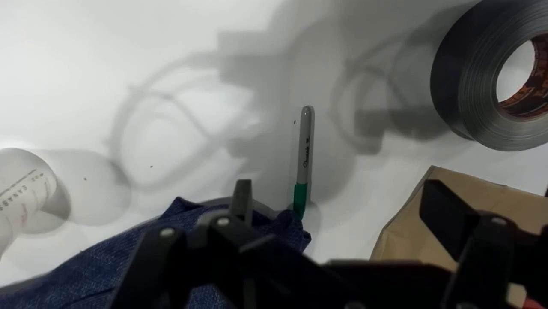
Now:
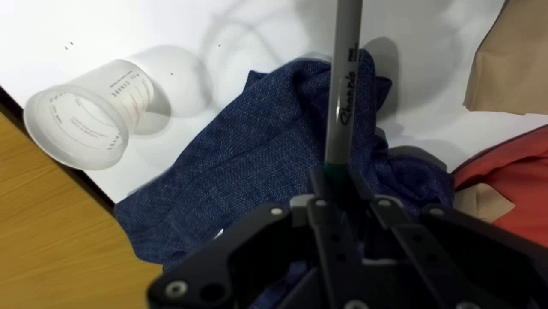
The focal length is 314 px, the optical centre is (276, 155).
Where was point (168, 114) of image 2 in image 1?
[65, 217]
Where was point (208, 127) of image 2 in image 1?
[109, 243]
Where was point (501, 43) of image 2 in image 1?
[402, 228]
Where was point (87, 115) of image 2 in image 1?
out of view
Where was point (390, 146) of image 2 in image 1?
hidden
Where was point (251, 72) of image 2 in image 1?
[177, 199]
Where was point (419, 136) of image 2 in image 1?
hidden
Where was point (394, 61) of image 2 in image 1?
[316, 219]
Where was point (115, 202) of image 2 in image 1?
out of view
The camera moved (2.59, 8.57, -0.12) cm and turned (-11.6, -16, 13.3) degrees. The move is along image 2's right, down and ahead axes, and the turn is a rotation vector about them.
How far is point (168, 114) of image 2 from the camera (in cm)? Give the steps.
Match in image 1: (65, 217)
Lens distortion: small
Without the rotation = (65, 217) rotated by (11.6, 16, -13.3) degrees = (188, 180)
Shift in y = 180 - 114 = 66 px
Pixels from centre = 180 - 155 = 25 px
Depth = (focal length × move down - pixels from centre × move ahead) / shift = (314 × 8.57 - 25 × (-0.12)) / 66 = (2690.98 - (-3)) / 66 = 2693.98 / 66 = 40.8 cm
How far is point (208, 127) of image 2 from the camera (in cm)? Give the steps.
Match in image 1: (109, 243)
Lens distortion: small
Without the rotation = (109, 243) rotated by (11.6, 16, -13.3) degrees = (227, 194)
Shift in y = 194 - 127 = 67 px
Pixels from centre = 194 - 155 = 39 px
Depth = (focal length × move down - pixels from centre × move ahead) / shift = (314 × 8.57 - 39 × (-0.12)) / 67 = (2690.98 - (-4.68)) / 67 = 2695.66 / 67 = 40.2 cm
